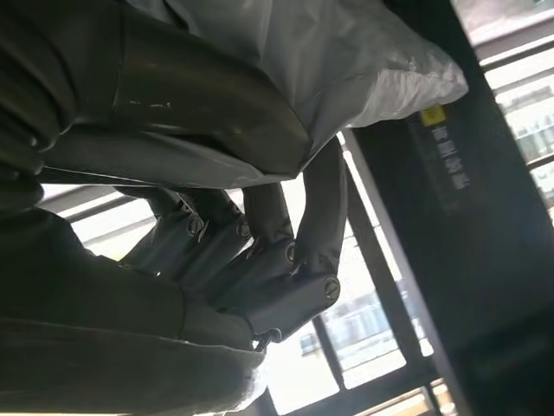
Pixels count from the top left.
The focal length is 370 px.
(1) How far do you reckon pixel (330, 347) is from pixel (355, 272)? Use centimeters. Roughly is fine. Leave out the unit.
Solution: 50
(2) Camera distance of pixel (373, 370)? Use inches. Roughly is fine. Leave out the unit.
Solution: 89
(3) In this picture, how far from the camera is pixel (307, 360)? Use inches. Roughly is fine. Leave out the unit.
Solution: 90
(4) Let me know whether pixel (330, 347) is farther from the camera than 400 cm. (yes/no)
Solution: no
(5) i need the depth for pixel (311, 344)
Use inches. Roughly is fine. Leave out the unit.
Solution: 91
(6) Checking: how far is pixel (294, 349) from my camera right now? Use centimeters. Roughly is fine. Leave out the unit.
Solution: 232
